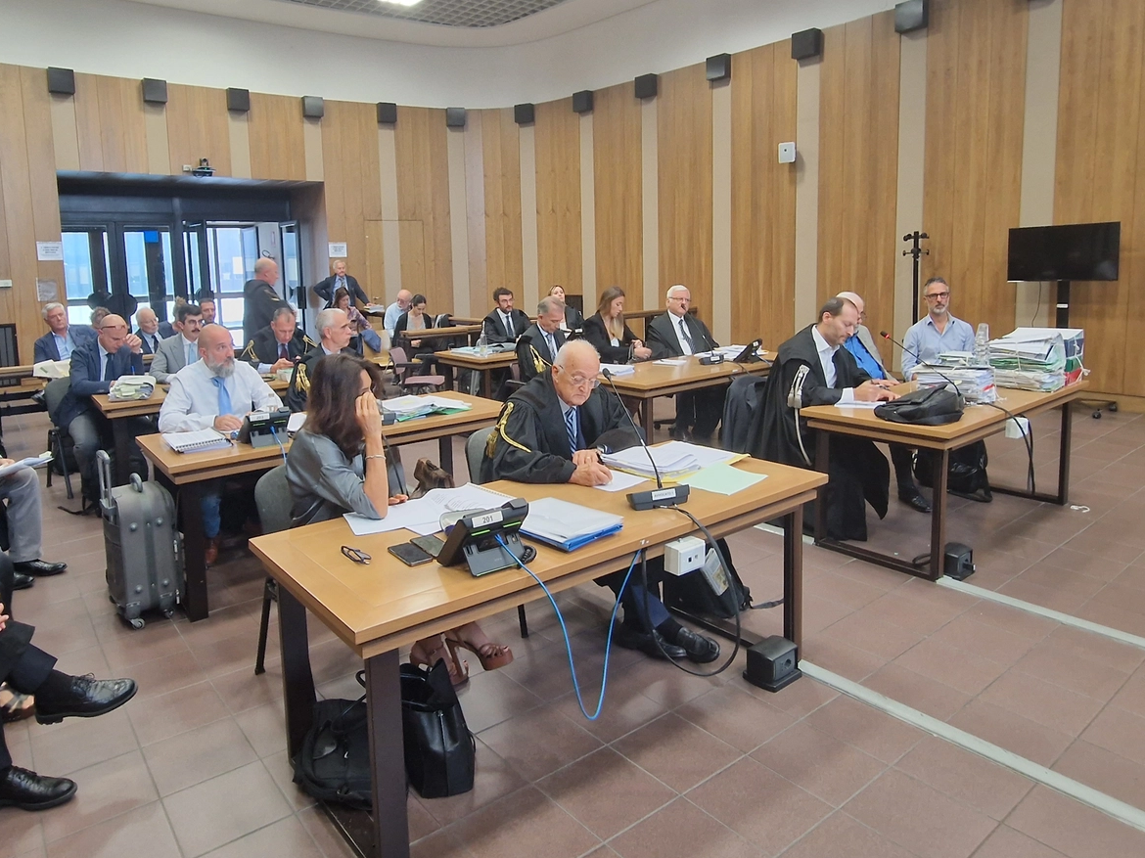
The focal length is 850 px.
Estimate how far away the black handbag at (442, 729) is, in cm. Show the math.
Edges: (431, 665), (443, 797)
Real span ≈ 35.2 cm
Span in pixels = sqrt((443 - 431)^2 + (797 - 665)^2) = 133 px
Distance = focal length * real span / span in pixels = 850 * 35.2 / 133 = 225.0 cm
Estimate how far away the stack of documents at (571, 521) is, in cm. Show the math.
Edges: (529, 503), (621, 529)
Real span ≈ 25.3 cm
Span in pixels = sqrt((621 - 529)^2 + (529 - 503)^2) = 96 px
Distance = focal length * real span / span in pixels = 850 * 25.3 / 96 = 224.0 cm
